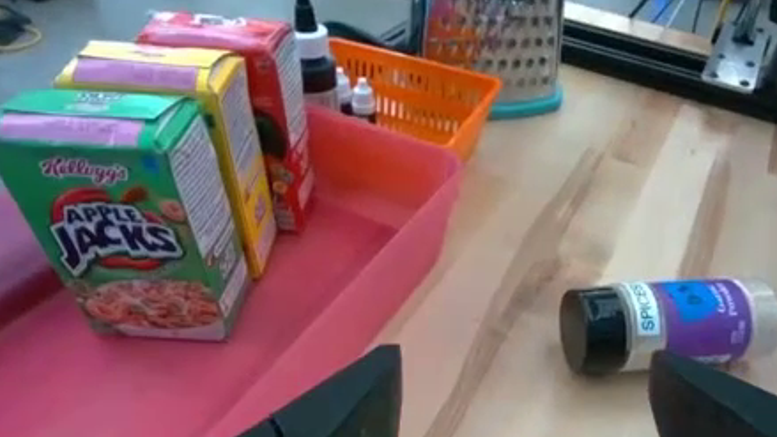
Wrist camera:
Out of the green box at 103,156 and the red box at 261,38, the one positioned closer to the gripper's fingertips is the green box.
If the robot picked up the yellow box at 123,68, it would carry it to the red box at 261,38 by moving it to the right in the frame.
Carrying the red tray at 64,406 to the red box at 261,38 means a horizontal move to the right in the frame.
Toward the red tray at 64,406, the red box at 261,38 must move in the image in this vertical direction: down.
In image terms, the vertical direction the green box at 103,156 must move to reach the yellow box at 123,68 is up.
